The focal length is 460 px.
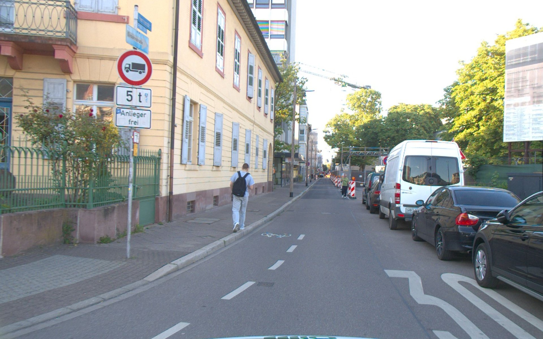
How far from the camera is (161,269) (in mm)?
6989

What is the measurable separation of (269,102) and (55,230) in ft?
88.9

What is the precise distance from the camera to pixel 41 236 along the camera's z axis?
8.03 m

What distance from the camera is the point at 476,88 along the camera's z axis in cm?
4735

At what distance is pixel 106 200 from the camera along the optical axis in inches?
377

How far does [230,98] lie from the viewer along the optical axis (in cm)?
2098

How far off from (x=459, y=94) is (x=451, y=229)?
44600mm

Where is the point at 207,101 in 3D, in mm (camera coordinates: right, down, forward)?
(-2554, -2318, 17042)

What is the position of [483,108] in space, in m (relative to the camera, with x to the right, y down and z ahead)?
(21.67, -5.76, 47.77)

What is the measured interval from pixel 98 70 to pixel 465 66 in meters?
46.1

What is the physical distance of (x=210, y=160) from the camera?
17.7m

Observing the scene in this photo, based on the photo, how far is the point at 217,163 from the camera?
726 inches

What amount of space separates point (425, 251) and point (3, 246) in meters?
7.75

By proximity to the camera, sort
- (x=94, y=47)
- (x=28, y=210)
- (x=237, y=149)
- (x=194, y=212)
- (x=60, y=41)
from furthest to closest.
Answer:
1. (x=237, y=149)
2. (x=194, y=212)
3. (x=94, y=47)
4. (x=60, y=41)
5. (x=28, y=210)

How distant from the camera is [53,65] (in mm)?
12104

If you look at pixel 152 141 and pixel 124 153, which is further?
pixel 152 141

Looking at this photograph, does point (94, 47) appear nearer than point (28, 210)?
No

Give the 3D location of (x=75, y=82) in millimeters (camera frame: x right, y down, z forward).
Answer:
(-5421, -2186, 12371)

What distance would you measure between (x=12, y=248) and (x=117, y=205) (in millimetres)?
2673

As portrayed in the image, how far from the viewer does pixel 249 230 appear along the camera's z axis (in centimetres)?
1243

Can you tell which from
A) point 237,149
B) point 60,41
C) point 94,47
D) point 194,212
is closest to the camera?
point 60,41

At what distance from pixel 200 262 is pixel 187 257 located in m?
0.31
